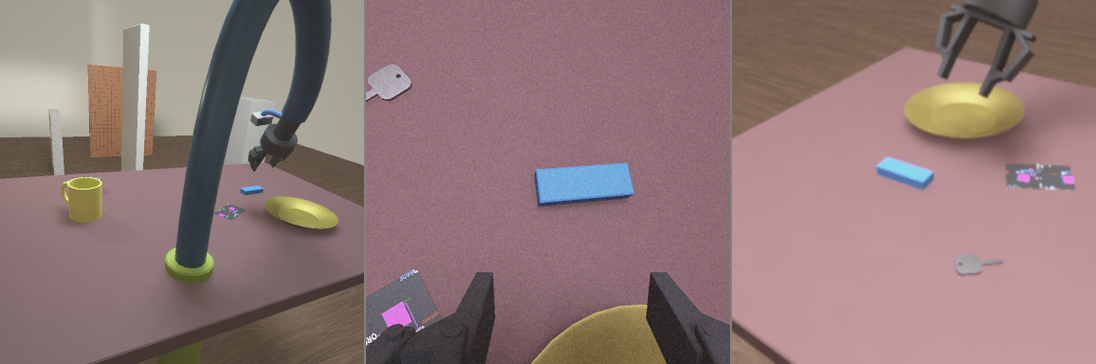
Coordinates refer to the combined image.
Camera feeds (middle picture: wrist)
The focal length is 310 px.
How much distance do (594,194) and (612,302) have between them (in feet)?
0.257

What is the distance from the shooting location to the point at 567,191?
9.03 inches

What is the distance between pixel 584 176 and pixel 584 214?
0.031 meters

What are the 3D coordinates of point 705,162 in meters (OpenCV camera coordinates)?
(0.139, -0.017, 0.274)

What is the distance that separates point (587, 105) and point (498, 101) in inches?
3.06

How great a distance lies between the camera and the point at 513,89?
0.867 feet

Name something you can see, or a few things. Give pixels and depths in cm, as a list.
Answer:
- card (369, 323): 19.8 cm
- key (384, 85): 24.3 cm
- block (582, 184): 23.3 cm

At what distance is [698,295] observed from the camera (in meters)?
0.239

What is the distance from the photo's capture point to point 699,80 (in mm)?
301

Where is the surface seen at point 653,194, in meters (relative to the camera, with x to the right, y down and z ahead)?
(0.088, 0.010, 0.257)

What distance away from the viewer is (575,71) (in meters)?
0.280

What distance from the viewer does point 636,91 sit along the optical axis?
0.285 meters

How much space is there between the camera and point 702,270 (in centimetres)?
24.5

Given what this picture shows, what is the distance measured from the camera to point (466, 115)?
25.0 cm

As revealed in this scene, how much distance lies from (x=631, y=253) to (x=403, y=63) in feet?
0.798
